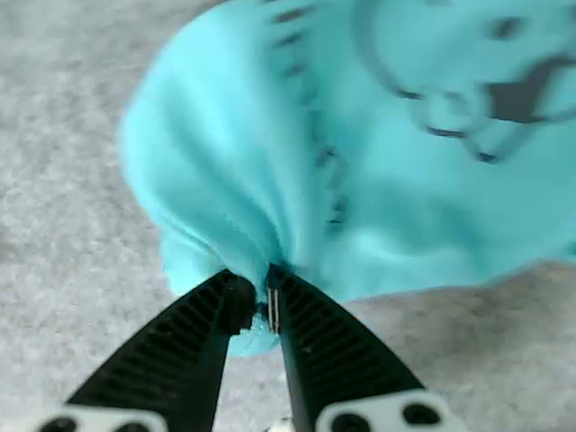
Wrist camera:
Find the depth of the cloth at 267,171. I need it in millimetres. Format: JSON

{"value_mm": 162}

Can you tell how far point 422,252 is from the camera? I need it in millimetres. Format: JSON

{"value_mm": 196}

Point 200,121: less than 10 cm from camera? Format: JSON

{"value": false}

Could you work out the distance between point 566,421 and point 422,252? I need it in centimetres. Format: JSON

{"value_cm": 19.9}

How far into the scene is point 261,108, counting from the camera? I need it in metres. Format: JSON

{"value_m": 0.157}

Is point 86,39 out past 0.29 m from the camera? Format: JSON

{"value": false}

